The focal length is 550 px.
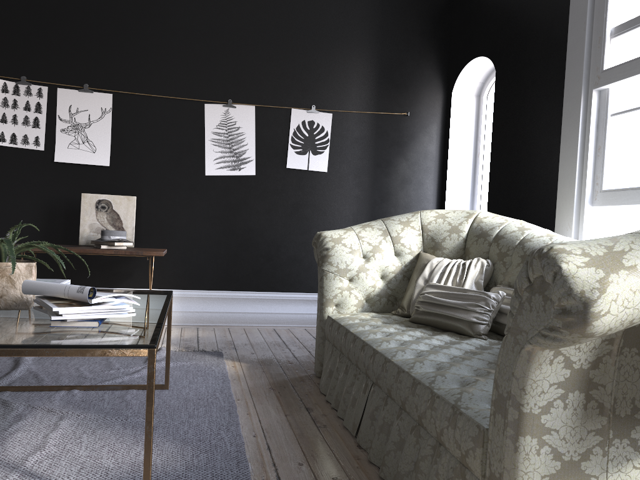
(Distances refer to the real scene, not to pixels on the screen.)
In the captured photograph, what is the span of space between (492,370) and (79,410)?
1.95 meters

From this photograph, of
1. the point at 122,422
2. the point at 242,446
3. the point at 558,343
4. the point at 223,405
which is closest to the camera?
the point at 558,343

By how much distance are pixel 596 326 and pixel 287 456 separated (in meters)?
1.52

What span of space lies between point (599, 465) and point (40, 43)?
5.17 metres

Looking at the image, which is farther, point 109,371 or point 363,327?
point 109,371

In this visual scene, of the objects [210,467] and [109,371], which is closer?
[210,467]

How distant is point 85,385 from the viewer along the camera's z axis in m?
3.03

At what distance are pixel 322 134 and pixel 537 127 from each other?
2034 mm

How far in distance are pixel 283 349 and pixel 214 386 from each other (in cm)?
118

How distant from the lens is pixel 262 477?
2.10m

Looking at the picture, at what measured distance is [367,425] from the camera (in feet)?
7.97

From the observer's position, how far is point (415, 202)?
5.64 m

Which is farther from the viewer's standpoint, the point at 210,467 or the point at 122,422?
the point at 122,422

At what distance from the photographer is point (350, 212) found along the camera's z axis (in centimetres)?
549

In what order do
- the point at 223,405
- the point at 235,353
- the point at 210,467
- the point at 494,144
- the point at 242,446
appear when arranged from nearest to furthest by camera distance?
the point at 210,467
the point at 242,446
the point at 223,405
the point at 235,353
the point at 494,144

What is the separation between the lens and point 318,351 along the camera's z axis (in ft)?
11.7

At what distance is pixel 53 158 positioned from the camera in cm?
486

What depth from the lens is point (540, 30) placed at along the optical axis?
13.7 feet

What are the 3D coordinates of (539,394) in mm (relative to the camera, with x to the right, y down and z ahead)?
(541, 354, 1365)

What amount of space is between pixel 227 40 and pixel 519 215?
3.05 metres

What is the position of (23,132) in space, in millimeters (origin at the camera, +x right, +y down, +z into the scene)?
(-2568, -1024, 4799)

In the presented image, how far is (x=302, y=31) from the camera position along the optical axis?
5296mm

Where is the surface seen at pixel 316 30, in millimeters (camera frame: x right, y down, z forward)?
(-33, -2115, 5325)
